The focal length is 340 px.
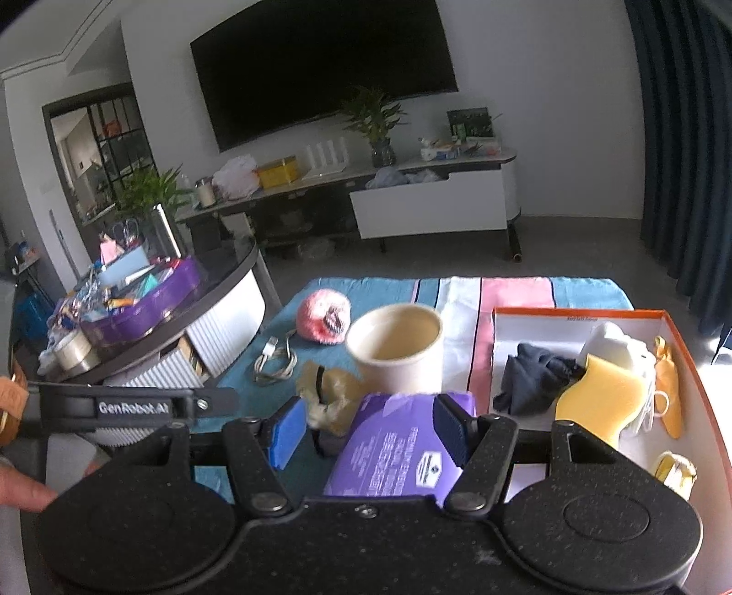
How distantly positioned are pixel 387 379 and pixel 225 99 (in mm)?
1974

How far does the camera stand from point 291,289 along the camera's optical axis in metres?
1.548

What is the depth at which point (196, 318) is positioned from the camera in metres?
0.605

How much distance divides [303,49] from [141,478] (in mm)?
1817

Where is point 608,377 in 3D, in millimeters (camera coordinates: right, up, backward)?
(202, -48, -233)

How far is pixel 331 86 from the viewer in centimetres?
133.2

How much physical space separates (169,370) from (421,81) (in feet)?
4.780

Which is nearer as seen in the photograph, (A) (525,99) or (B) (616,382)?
(B) (616,382)

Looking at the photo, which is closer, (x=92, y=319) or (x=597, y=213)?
(x=92, y=319)

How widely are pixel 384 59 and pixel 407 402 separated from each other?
1.545 m

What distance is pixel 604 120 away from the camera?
1.060 m

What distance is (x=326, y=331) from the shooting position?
452 millimetres

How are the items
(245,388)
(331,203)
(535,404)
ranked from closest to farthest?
(535,404) < (245,388) < (331,203)

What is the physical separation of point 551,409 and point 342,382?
0.201 metres

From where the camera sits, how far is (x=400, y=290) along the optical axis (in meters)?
0.550

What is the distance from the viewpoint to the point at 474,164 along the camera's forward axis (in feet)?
3.708

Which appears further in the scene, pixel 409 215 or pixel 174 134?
pixel 174 134

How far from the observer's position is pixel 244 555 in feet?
0.135

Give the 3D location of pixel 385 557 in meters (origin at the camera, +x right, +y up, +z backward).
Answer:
(0.003, -0.036, -0.043)

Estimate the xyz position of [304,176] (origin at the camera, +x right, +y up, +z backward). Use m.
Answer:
(-0.322, 0.723, -1.584)

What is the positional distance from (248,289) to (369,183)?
2.179ft

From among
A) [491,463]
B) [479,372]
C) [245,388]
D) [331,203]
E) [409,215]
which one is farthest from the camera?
[331,203]

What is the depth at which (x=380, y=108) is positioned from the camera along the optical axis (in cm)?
122.9
